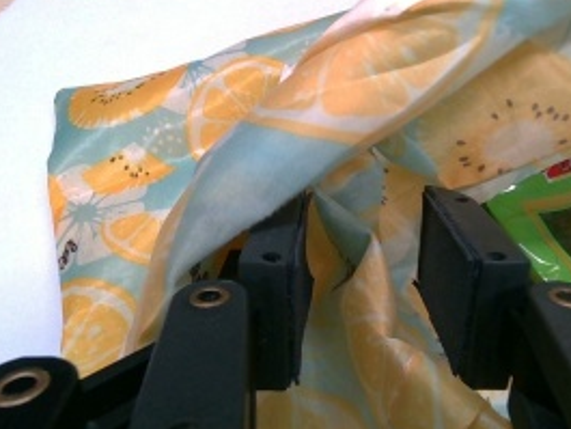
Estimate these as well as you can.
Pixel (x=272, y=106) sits 10 cm from the camera.
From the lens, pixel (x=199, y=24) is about 22 cm away.
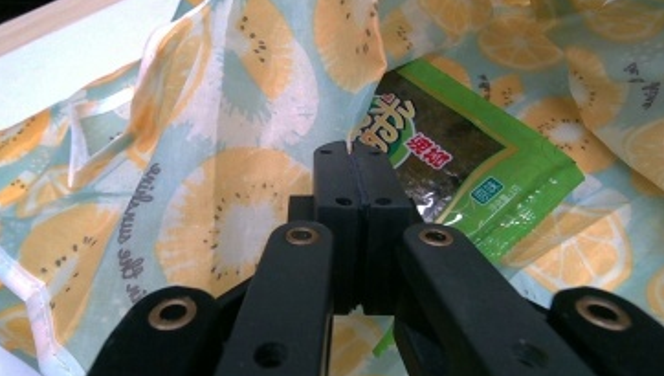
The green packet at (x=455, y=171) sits 17 cm from the camera.
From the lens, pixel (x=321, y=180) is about 9 cm away.
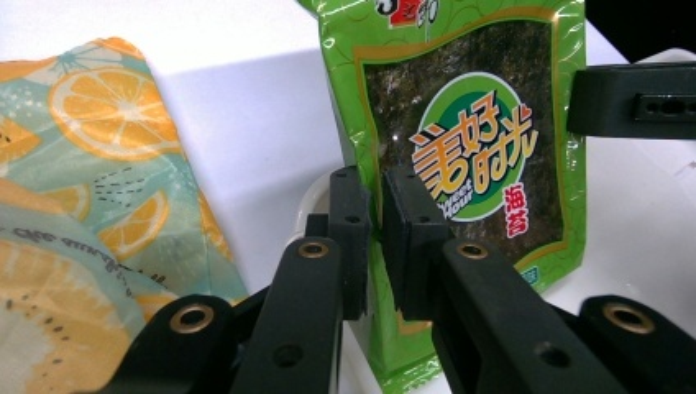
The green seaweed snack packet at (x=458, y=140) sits 11 cm from the camera.
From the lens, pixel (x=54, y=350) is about 7 cm away.
